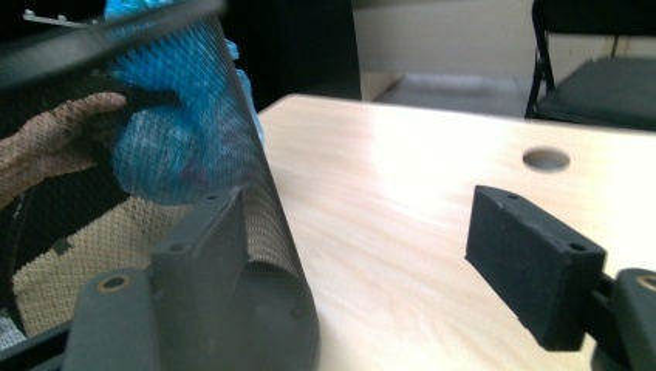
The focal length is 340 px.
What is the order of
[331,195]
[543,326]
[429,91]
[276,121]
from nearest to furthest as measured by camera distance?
[543,326] < [331,195] < [276,121] < [429,91]

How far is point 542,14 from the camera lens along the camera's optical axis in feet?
2.704

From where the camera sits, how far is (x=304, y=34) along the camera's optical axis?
1.523 m

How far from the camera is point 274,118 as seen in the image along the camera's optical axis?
69.6cm

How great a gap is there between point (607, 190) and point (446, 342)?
0.796 feet

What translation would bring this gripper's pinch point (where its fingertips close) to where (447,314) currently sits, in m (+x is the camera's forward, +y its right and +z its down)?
(0.172, 0.094, 0.101)

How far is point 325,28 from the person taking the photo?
157.7 centimetres

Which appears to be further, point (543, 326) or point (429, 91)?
point (429, 91)

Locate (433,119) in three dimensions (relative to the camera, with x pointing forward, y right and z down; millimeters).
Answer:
(542, 174, -108)

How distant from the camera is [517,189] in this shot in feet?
1.239

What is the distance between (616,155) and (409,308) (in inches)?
12.11

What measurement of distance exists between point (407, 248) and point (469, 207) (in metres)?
0.088

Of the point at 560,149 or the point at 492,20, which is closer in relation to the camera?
the point at 560,149

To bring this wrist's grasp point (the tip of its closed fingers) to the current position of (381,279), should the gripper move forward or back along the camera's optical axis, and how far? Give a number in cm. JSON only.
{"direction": "forward", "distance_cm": 21.7}

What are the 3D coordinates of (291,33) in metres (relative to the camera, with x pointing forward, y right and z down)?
(1.476, -0.154, -0.676)

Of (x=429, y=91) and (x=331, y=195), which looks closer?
(x=331, y=195)

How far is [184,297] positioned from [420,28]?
1864 millimetres

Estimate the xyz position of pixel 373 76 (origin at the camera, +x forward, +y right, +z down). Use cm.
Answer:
(223.4, 31.3, -73.3)

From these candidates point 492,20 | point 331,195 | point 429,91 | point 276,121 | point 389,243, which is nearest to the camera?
point 389,243

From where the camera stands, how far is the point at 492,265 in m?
0.092

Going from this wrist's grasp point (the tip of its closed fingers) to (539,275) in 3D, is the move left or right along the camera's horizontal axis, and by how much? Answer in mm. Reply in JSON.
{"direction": "right", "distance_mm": 38}

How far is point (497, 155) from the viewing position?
0.433 metres

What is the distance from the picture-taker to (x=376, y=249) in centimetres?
36.0

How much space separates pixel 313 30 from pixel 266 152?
1.161m

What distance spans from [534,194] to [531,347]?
178mm

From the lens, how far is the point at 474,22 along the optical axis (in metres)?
1.501

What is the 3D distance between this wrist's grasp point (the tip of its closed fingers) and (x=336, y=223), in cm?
29.6
